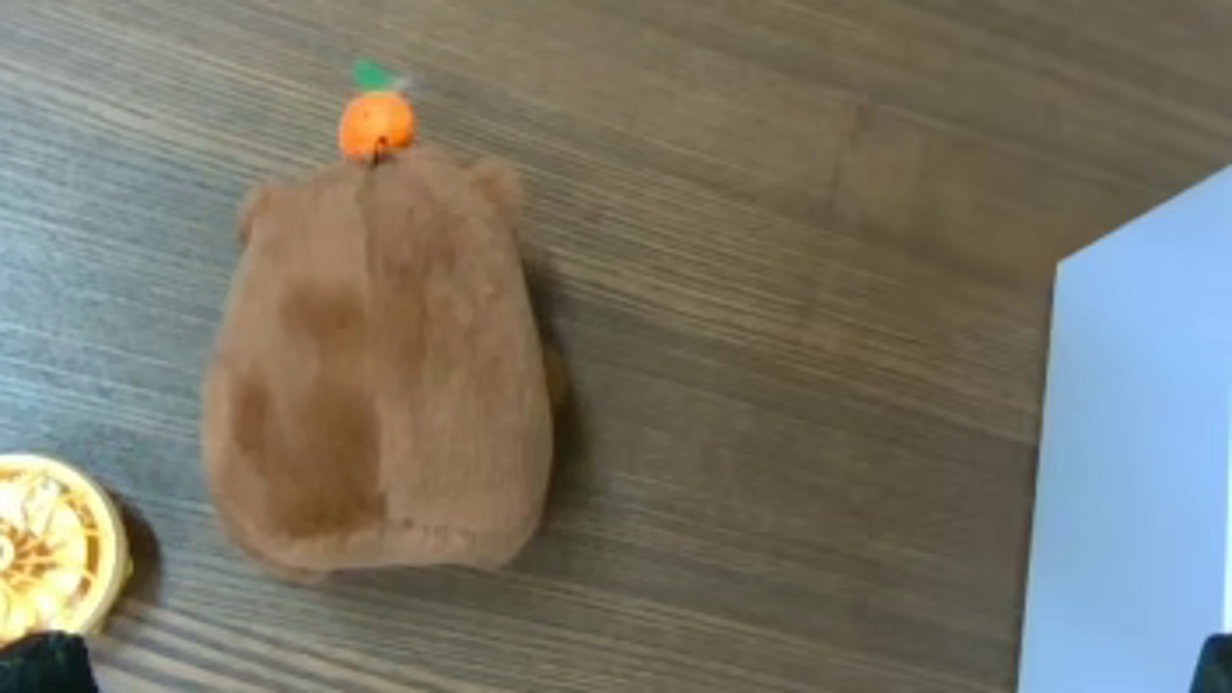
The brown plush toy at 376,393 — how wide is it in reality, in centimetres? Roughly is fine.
7 cm
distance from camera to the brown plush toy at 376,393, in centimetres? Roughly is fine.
25 cm
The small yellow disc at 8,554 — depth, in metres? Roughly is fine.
0.27 m
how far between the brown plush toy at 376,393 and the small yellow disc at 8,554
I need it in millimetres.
105 mm
